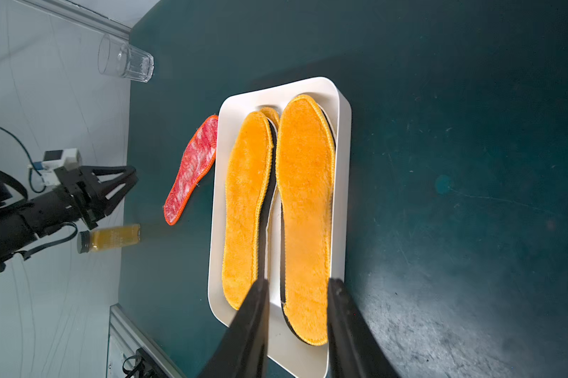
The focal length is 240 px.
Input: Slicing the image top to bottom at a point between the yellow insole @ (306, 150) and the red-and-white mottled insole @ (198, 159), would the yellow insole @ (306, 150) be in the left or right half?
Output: right
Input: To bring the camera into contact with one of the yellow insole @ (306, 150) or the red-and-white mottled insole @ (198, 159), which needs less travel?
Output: the yellow insole
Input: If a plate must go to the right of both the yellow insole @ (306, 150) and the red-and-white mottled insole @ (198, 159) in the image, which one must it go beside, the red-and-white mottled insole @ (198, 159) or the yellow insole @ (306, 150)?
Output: the yellow insole
